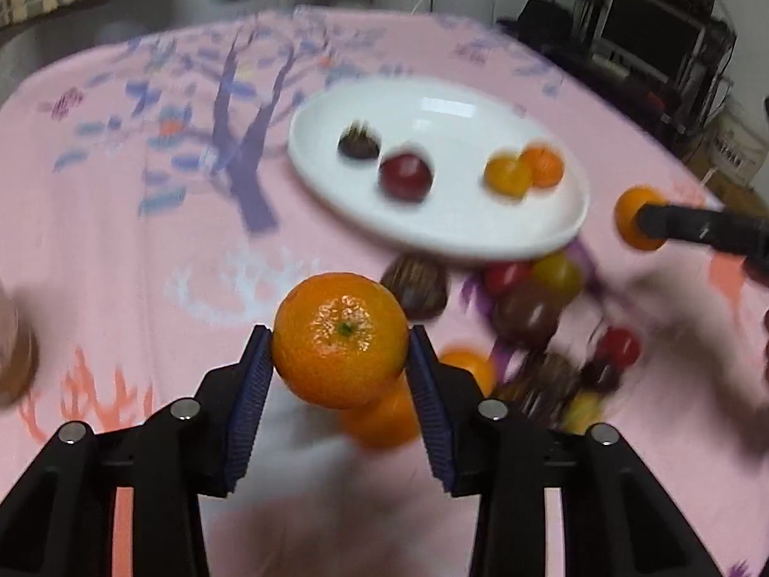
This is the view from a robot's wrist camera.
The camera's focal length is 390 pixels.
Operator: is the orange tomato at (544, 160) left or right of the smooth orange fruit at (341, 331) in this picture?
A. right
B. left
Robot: A. right
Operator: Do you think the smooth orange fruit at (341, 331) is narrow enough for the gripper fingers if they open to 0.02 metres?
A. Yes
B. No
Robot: B. No
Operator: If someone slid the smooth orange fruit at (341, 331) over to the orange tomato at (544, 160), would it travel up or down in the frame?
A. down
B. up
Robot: B. up
